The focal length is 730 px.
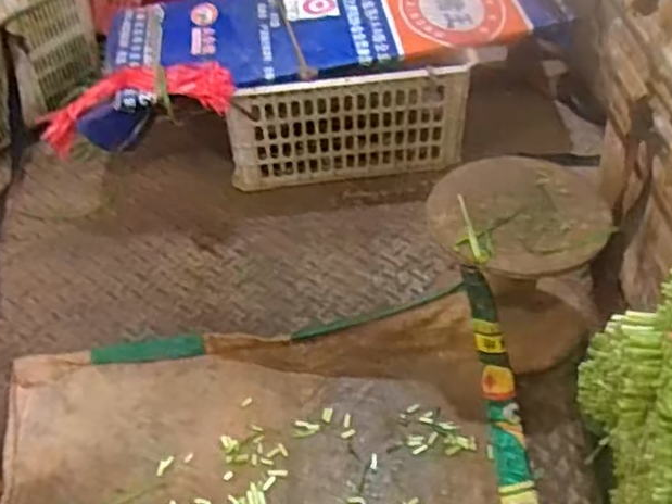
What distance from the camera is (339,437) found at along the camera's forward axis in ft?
3.288

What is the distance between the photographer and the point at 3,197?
141.5cm

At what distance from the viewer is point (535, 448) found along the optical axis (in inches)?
38.77

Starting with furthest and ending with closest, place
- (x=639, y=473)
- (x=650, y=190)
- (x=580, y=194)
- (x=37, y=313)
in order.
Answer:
(x=37, y=313) → (x=580, y=194) → (x=650, y=190) → (x=639, y=473)

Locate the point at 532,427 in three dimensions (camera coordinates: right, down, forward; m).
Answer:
(0.268, 0.239, 1.004)

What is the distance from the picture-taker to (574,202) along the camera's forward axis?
3.319 ft

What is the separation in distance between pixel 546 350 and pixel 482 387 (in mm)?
132

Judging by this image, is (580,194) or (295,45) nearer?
(580,194)

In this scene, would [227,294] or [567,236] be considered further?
[227,294]

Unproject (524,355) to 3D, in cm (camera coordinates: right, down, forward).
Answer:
(27.9, 15.3, 108.7)

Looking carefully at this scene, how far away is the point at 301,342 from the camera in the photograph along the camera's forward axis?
1.093 m

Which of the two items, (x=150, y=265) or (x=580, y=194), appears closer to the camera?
(x=580, y=194)

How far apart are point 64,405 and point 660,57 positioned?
919 millimetres

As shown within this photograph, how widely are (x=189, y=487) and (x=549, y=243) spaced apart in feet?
1.853

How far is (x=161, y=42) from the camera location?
1344mm

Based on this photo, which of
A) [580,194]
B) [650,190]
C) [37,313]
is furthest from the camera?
[37,313]

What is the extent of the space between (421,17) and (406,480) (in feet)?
2.794

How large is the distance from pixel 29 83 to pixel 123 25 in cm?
23.3

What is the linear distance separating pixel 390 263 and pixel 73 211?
0.617m

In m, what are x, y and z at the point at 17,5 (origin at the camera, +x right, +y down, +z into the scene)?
(-0.607, -0.469, 1.396)

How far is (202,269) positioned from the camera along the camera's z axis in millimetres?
1254

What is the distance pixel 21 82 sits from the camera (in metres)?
1.442

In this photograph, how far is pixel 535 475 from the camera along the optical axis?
3.134ft
